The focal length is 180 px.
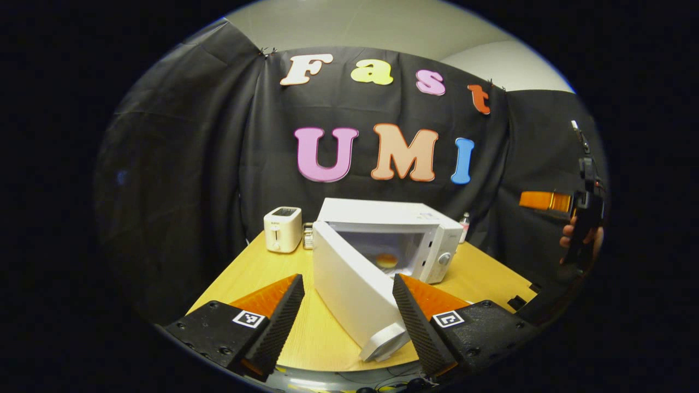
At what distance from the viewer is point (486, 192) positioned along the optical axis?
89.8cm

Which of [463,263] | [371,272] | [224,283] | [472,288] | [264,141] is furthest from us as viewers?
[264,141]

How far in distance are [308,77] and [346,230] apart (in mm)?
963

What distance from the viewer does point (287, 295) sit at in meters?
0.106

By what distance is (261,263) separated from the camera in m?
0.503

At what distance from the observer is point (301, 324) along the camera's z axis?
28.3 cm

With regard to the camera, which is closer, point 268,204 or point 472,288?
point 472,288

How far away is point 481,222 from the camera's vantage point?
3.087ft

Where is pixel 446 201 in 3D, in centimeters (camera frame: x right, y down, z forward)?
(57.0, 1.2, 89.8)

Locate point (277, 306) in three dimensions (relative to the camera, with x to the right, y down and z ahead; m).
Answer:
(-0.047, 0.081, 0.089)

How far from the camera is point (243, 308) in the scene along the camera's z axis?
0.254 feet

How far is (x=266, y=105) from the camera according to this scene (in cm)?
76.0

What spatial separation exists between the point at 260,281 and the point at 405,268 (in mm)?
450

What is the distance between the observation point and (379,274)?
0.652 ft

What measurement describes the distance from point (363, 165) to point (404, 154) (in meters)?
0.220

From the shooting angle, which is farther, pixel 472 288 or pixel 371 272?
pixel 472 288

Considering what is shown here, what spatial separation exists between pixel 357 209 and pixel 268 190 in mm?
544
